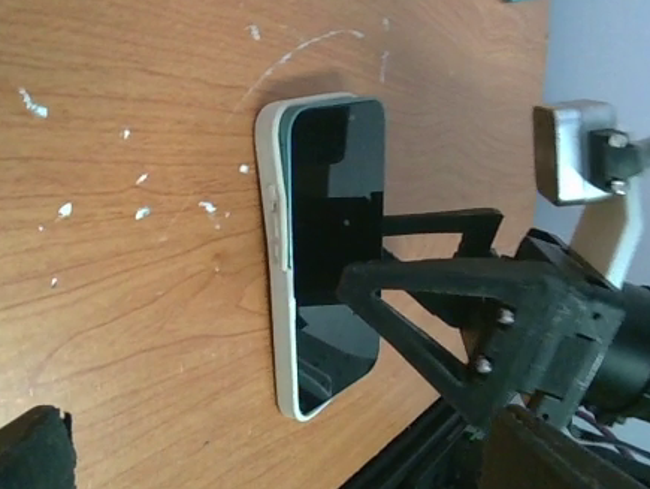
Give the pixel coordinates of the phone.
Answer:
[335, 256]

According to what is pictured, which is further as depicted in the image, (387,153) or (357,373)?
(387,153)

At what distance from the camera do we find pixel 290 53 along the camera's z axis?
0.845 ft

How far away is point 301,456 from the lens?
0.307m

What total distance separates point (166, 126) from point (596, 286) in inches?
6.79

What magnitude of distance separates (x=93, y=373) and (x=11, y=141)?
7.8 cm

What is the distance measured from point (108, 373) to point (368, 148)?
0.162 m

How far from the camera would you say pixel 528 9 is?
60.8 centimetres

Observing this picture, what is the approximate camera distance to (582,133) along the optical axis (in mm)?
239

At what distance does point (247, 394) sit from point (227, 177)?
9.7 cm

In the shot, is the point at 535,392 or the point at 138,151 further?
the point at 535,392

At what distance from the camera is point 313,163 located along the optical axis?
0.845 ft

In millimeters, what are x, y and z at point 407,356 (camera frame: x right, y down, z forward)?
(32, 44, 238)

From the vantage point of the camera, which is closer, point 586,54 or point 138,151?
point 138,151

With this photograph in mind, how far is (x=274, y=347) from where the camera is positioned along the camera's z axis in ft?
0.890

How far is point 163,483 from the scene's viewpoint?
0.717ft

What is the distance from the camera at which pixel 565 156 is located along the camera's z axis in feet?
0.789

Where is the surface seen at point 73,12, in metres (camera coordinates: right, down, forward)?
(-0.073, -0.068, 0.162)
